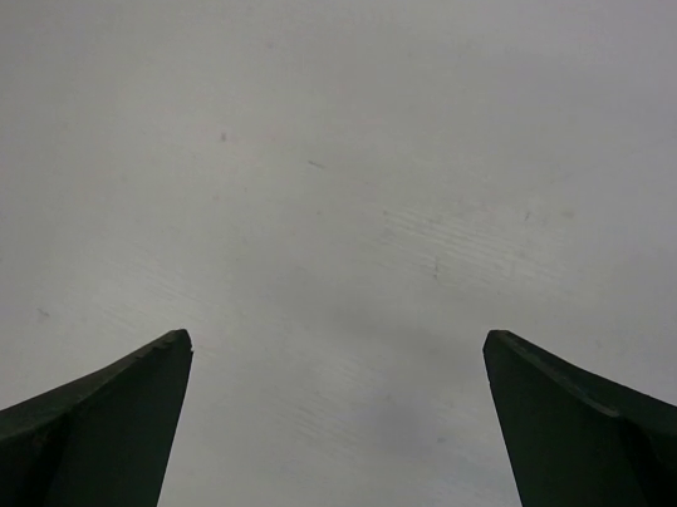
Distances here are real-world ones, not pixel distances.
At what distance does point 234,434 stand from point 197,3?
276mm

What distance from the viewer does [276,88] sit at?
0.311 meters

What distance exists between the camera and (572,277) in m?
0.278

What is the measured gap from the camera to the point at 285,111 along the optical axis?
30.9 centimetres

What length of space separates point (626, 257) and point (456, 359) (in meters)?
0.111

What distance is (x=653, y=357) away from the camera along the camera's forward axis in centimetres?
26.9

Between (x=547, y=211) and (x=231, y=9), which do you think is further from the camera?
(x=231, y=9)

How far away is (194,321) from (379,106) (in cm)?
17.6

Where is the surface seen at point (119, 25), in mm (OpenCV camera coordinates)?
(-145, -151, 330)

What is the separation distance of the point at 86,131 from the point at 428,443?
0.295m

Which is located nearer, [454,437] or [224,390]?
[454,437]

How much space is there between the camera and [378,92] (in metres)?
0.301

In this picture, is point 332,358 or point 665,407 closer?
point 665,407

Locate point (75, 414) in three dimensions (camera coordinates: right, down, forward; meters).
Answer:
(-0.047, 0.029, 0.087)

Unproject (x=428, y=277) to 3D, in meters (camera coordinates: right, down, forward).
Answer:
(0.053, 0.014, 0.290)

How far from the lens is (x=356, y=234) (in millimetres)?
298

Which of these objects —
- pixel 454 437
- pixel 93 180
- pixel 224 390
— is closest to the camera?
pixel 454 437

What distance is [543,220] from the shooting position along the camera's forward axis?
28.2 centimetres

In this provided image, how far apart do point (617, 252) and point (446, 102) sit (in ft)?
0.428

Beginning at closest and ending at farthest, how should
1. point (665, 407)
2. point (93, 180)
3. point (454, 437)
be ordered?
point (665, 407) → point (454, 437) → point (93, 180)

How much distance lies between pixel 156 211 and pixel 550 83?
0.828 feet

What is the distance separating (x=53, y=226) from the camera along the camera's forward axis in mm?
328

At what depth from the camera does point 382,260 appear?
294 millimetres
